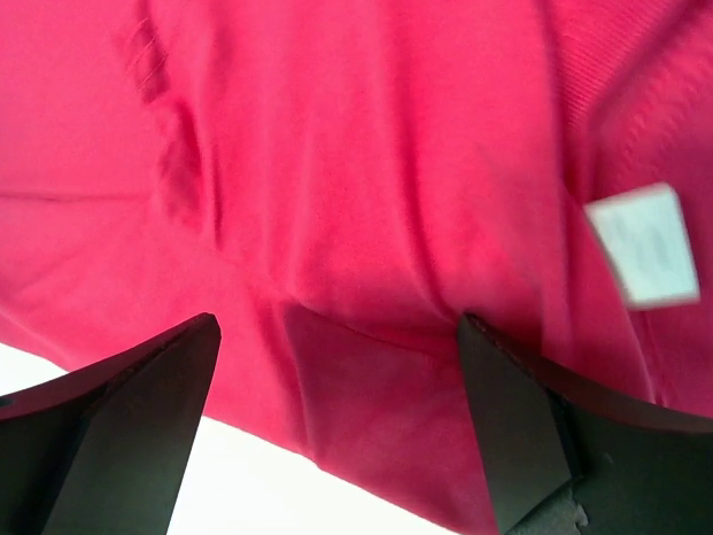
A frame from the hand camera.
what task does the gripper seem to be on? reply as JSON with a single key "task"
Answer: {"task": "handling a piece of red fabric"}
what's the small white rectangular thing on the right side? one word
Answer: Tag
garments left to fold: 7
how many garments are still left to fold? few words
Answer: 7 garments
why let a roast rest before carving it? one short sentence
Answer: Resting helps the meat hold on to its juices when it's cut.
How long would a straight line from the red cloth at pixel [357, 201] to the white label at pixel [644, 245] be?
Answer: 84 mm.
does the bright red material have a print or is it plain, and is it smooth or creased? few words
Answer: Plain, with creases and folds
